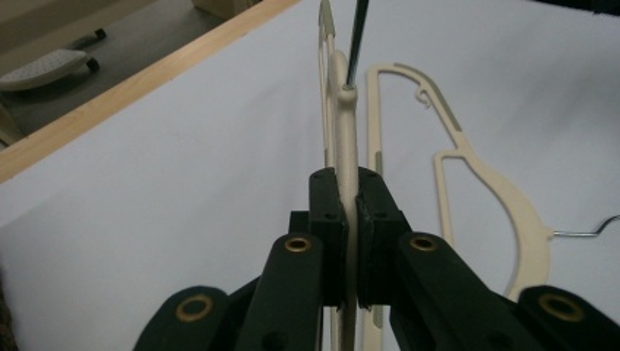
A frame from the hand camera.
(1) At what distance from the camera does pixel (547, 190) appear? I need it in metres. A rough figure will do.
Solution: 0.25 metres.
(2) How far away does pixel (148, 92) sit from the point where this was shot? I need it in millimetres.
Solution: 428 millimetres.
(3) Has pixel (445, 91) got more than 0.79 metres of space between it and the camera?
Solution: No.
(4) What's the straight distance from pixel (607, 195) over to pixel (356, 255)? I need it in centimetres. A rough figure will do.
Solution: 26 centimetres.
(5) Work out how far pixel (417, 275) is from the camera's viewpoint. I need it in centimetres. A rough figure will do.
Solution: 6 centimetres.
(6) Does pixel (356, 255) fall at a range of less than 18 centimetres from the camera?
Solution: Yes.
